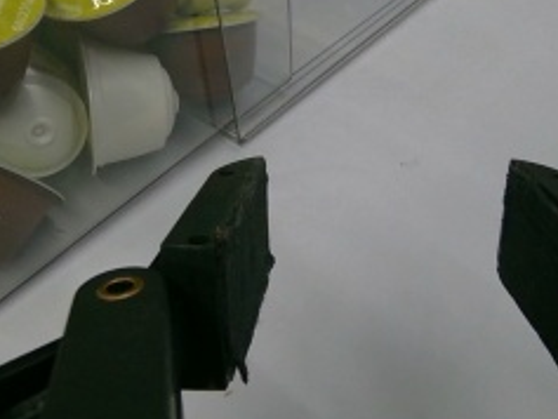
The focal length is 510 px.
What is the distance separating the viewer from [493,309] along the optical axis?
17.5 cm

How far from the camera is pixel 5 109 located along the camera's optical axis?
0.540 feet

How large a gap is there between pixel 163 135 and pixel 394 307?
0.352 ft

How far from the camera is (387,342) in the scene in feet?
0.56

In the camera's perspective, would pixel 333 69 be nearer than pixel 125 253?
No

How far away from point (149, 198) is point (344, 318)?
0.09 m

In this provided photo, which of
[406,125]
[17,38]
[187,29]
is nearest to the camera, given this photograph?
[17,38]

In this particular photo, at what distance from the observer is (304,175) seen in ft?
0.71

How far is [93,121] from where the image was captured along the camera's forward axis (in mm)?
178

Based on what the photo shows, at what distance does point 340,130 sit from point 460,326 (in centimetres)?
10.3

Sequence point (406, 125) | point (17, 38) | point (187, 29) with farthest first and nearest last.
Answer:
point (406, 125), point (187, 29), point (17, 38)

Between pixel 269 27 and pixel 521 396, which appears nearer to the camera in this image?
pixel 521 396

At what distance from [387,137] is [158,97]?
10.0cm

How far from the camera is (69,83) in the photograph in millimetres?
172

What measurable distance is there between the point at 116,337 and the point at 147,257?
139mm

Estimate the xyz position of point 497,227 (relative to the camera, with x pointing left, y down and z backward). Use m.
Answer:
(-0.087, 0.007, -0.196)

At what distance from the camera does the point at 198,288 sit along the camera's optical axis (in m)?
0.07

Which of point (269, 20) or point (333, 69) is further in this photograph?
point (333, 69)

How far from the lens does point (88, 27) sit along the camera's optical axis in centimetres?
16.3

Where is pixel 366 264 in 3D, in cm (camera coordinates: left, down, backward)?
(-3.3, 2.1, -19.0)

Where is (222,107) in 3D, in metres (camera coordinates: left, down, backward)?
(0.023, -0.043, -0.215)

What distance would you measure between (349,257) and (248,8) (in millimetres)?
100

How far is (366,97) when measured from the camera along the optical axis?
0.25 metres
